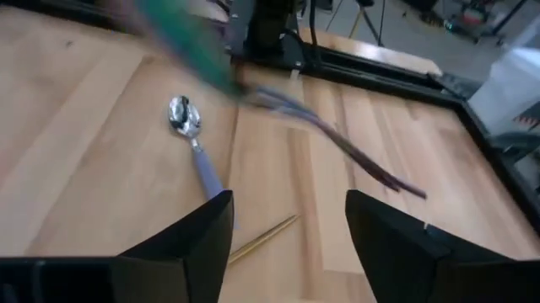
Question: How far is the fingertip position from the silver spoon at pixel [184, 118]?
a. 22.6 centimetres
b. 12.0 centimetres
Answer: a. 22.6 centimetres

